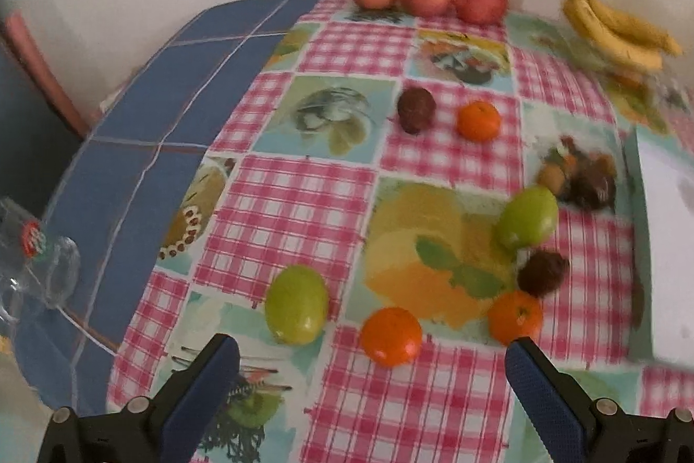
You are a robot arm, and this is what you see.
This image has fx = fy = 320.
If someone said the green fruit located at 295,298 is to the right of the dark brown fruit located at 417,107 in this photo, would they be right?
no

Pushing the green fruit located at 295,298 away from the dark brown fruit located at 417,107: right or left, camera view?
left

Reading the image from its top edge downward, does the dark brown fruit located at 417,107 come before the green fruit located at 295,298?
yes

